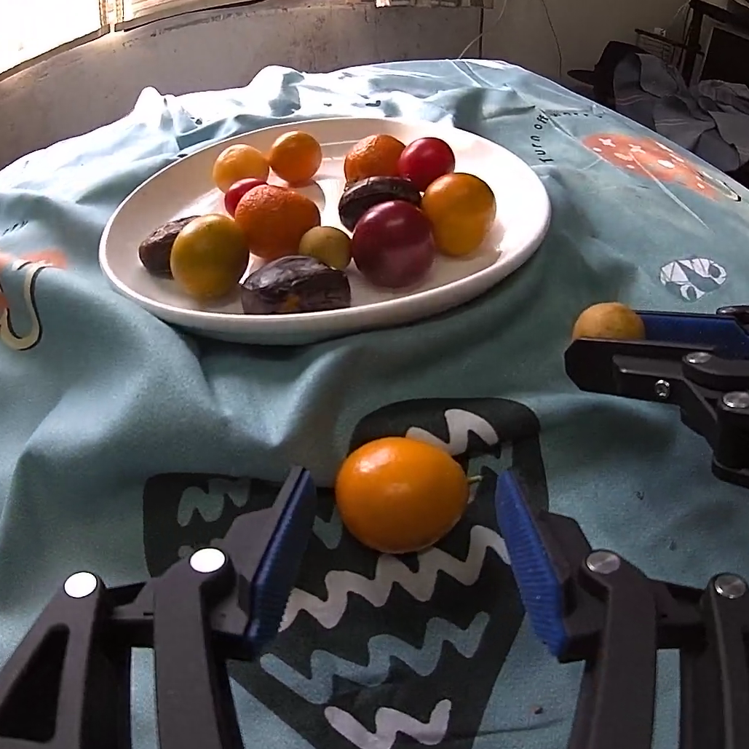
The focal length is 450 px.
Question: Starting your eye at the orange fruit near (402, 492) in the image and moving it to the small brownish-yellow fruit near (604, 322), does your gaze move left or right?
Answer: right

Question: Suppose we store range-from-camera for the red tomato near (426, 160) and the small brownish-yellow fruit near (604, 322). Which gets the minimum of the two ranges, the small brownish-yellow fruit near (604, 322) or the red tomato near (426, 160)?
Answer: the small brownish-yellow fruit

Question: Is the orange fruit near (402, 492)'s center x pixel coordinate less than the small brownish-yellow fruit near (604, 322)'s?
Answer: yes

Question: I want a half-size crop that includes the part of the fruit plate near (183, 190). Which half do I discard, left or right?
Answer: right

